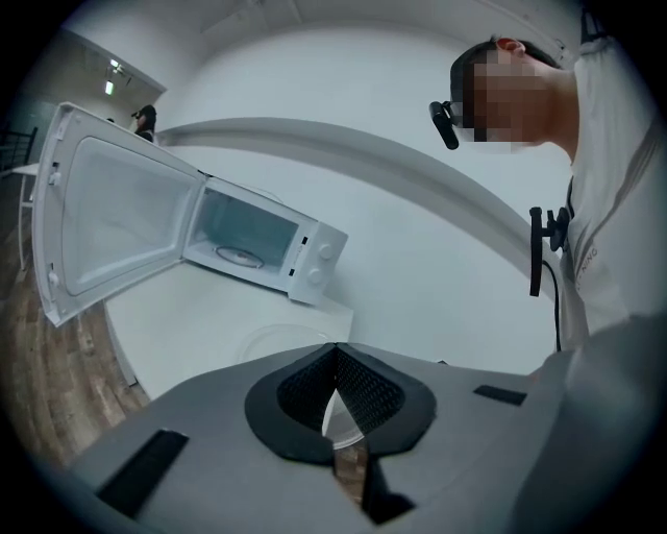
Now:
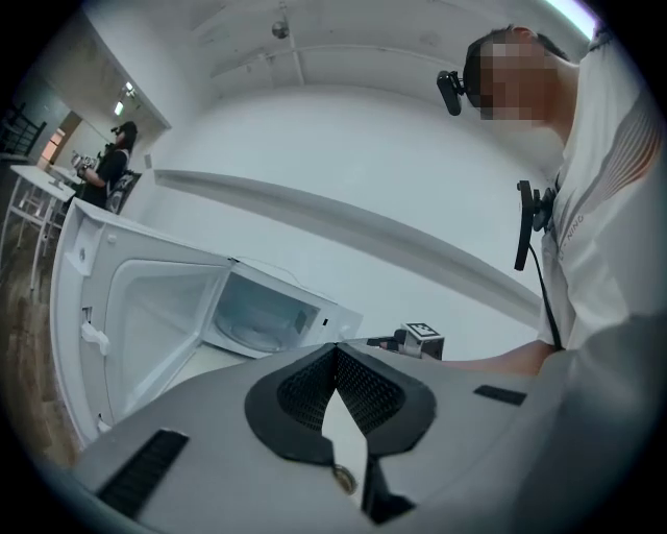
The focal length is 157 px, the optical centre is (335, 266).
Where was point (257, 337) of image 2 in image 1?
[240, 259]
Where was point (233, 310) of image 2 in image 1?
[224, 238]
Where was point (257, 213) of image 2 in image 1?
[255, 151]
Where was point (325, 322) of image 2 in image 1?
[305, 241]
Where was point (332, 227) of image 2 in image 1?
[331, 156]
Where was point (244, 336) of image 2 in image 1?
[226, 257]
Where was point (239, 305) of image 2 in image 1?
[229, 233]
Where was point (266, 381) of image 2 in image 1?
on the gripper
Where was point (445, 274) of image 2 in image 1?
[458, 211]
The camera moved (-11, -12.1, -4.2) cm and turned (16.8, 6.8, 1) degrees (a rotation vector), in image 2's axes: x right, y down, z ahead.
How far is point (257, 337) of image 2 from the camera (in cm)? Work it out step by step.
Same point in image 1: (240, 259)
Lens distortion: too large to triangulate
Estimated depth ≈ 46.7 cm
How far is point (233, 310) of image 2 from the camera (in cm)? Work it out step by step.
Same point in image 1: (224, 238)
Lens distortion: too large to triangulate
Estimated depth ≈ 55.0 cm
